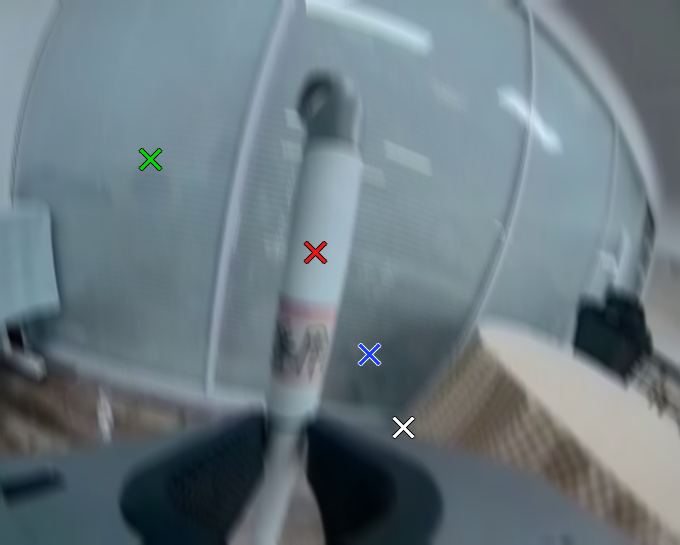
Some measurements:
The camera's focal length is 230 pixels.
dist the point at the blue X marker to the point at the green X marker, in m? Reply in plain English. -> I get 1.125m.
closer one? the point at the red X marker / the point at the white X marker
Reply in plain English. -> The point at the red X marker is in front.
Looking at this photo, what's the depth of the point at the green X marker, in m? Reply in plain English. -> It's about 0.585m away.
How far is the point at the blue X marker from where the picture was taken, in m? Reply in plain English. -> The point at the blue X marker sits about 0.976m away.
